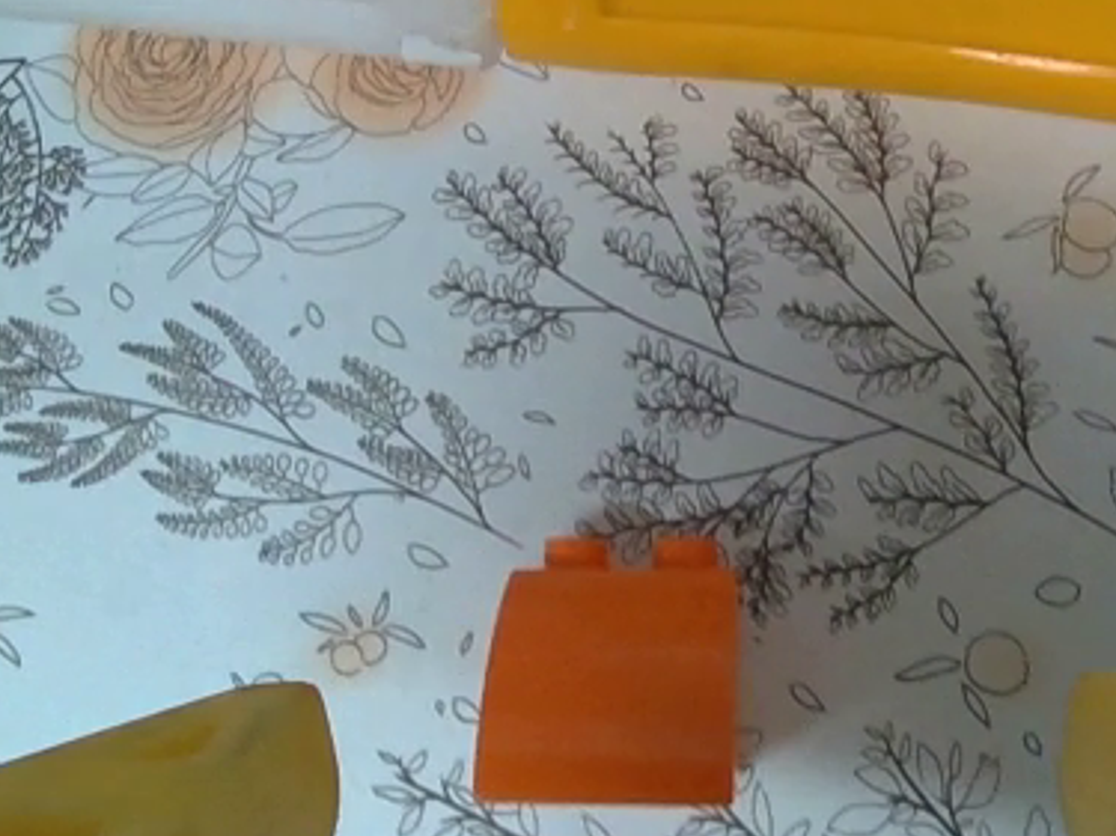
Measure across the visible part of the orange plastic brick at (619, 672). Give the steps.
Actual size ≈ 3.1 cm
Endpoints: (489, 672), (736, 672)
Size in pixels = 736 - 489 = 247 px
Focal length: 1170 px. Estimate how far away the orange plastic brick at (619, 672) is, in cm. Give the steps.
Distance from the camera = focal length × actual size / size in pixels = 1170 × 3.1 / 247 = 14.7 cm
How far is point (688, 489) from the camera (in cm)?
17.9
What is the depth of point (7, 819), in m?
0.07
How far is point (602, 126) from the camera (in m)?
0.20
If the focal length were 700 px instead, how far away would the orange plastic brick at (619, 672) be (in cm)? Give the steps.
Distance from the camera = focal length × actual size / size in pixels = 700 × 3.1 / 247 = 8.8 cm
